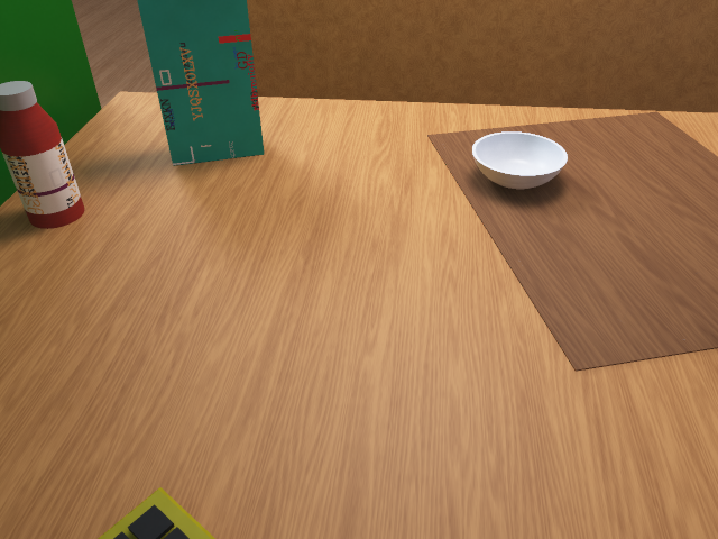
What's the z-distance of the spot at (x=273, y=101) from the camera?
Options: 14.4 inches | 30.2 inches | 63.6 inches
30.2 inches
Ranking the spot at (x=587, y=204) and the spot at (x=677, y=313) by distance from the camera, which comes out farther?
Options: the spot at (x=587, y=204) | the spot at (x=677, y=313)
the spot at (x=587, y=204)
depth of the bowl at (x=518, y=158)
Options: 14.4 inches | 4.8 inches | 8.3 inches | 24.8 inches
24.8 inches
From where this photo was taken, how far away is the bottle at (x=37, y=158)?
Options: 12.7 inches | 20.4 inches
20.4 inches
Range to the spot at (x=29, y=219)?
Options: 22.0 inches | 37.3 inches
22.0 inches
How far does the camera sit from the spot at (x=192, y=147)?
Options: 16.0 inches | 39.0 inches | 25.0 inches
25.0 inches
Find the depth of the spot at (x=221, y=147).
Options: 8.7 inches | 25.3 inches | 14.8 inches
25.3 inches
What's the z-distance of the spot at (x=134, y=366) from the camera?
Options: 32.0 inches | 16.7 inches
16.7 inches
